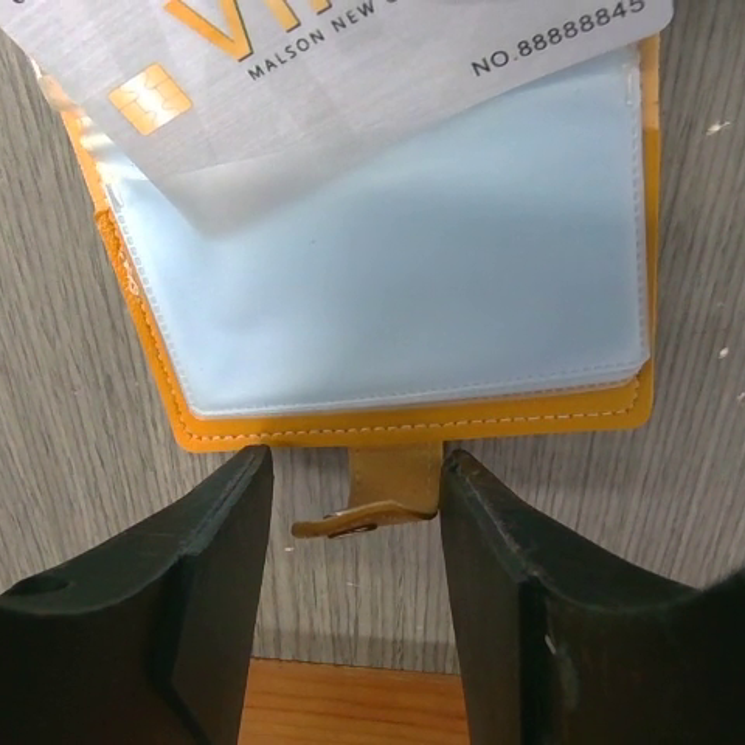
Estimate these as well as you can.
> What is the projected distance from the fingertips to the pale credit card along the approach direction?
Around 1.9 cm forward.
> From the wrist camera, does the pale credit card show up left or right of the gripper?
Left, I think.
